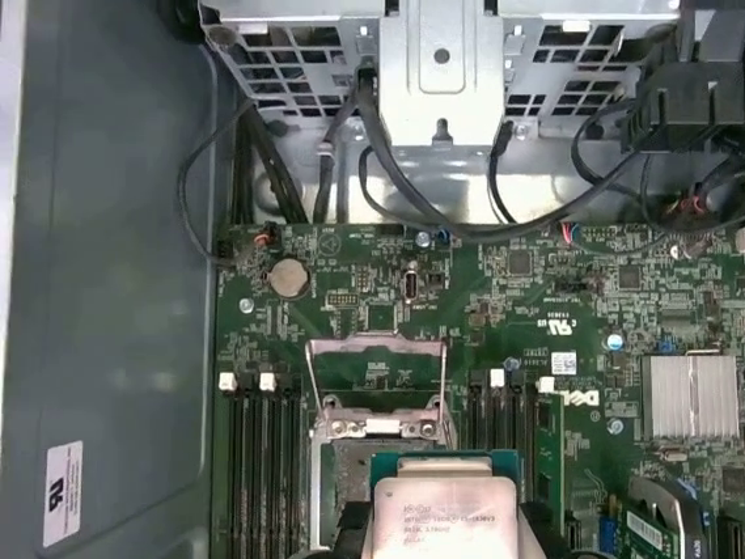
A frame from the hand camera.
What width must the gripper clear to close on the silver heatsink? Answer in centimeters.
4.5 cm
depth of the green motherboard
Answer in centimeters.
27.4 cm
